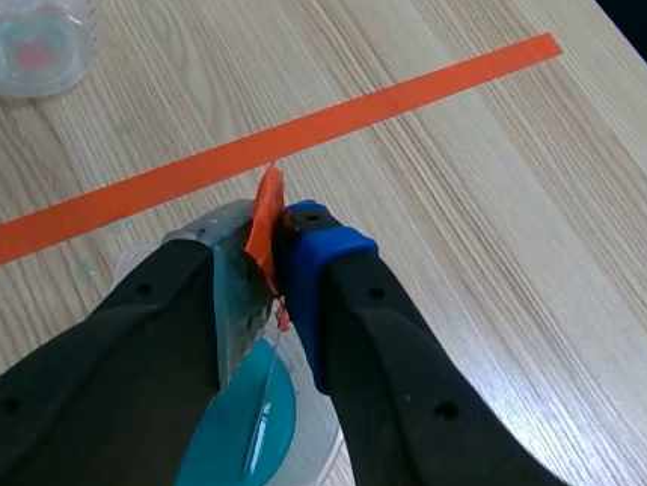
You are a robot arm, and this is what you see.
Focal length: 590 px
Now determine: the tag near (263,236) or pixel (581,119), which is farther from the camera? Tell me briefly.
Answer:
That's pixel (581,119).
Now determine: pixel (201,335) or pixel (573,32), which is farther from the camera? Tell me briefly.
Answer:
That's pixel (573,32).
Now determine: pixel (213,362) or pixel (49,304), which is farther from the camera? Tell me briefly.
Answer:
That's pixel (49,304).
